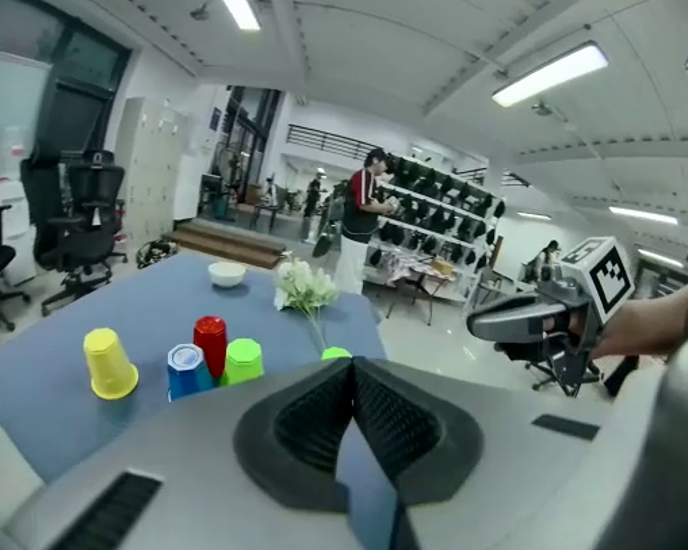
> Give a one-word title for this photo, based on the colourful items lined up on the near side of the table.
Cups
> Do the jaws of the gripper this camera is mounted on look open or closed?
Closed at the tips
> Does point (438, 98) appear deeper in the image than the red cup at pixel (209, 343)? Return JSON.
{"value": true}
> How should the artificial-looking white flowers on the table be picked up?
Grip them gently by the stem so the blooms don't get crushed.
